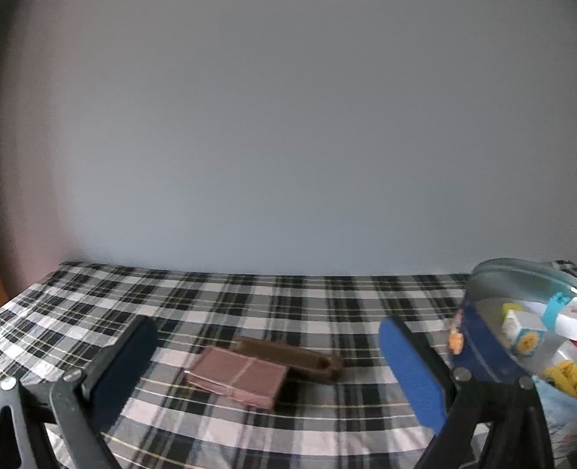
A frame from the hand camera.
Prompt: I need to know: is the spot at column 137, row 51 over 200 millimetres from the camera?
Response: yes

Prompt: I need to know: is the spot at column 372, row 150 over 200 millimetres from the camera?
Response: yes

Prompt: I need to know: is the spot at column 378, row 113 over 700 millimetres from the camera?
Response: no

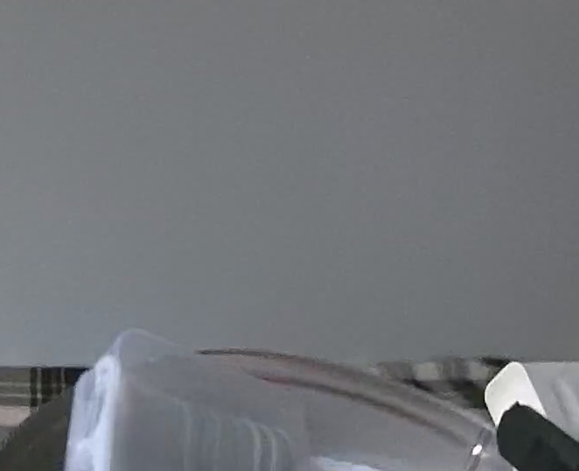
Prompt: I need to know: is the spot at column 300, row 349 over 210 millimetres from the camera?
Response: yes

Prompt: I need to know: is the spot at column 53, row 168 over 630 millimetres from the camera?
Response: no

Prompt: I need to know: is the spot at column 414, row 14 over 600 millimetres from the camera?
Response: no

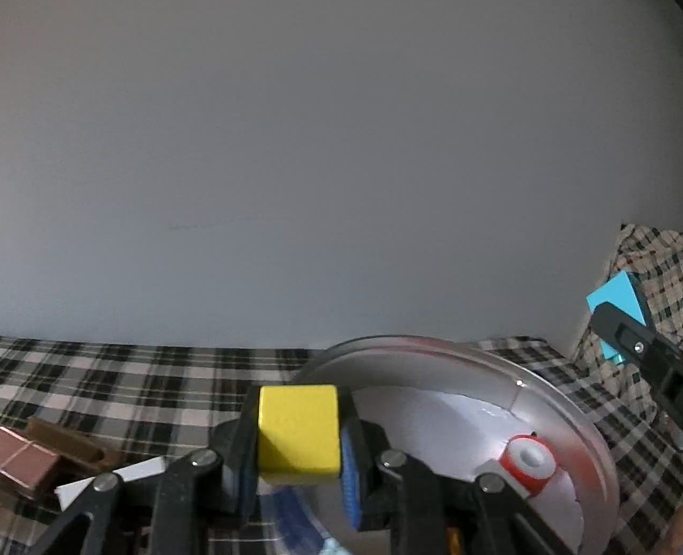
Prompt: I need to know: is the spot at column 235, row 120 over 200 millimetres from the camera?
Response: yes

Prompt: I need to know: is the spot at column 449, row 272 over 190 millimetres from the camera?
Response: yes

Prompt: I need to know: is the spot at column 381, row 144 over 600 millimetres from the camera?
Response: no

